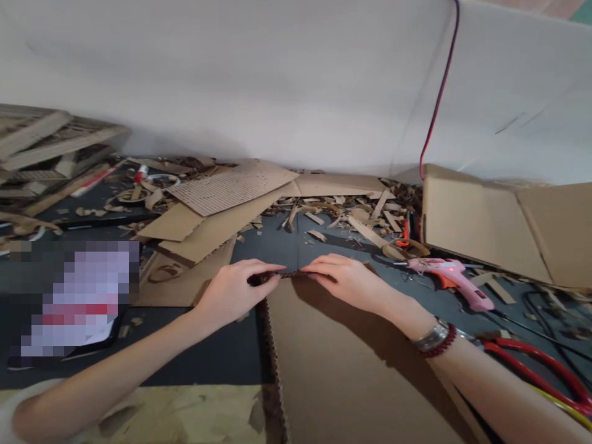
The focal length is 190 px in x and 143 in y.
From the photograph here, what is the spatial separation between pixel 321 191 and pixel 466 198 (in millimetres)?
341

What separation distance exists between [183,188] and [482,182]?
760 millimetres

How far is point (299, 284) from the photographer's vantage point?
288 millimetres

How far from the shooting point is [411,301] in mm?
230

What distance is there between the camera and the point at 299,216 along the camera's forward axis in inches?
16.60

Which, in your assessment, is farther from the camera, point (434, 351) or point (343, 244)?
point (343, 244)

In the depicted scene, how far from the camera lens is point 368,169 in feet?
1.856

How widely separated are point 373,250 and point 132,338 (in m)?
0.383

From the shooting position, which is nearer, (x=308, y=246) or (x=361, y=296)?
(x=361, y=296)

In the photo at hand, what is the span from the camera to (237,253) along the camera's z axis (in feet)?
1.086

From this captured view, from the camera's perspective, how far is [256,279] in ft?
0.943

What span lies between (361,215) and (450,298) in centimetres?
24.0

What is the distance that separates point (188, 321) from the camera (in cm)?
20.5

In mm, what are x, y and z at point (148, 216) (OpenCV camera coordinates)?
(-271, -14, 355)

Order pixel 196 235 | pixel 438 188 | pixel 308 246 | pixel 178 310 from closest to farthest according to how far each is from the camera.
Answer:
pixel 178 310
pixel 196 235
pixel 308 246
pixel 438 188

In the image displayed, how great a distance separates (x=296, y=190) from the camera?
459 millimetres

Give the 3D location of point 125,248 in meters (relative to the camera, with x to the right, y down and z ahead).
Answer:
(-0.240, 0.049, 0.273)

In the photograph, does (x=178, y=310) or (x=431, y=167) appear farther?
(x=431, y=167)

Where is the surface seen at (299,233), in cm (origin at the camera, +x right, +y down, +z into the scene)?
(0.7, 3.0, 38.3)

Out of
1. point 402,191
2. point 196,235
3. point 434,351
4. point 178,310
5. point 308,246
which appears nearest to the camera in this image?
point 434,351

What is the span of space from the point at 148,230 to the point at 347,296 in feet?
1.062

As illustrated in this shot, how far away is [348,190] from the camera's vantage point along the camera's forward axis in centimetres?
50.1

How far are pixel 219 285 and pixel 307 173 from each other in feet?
1.393
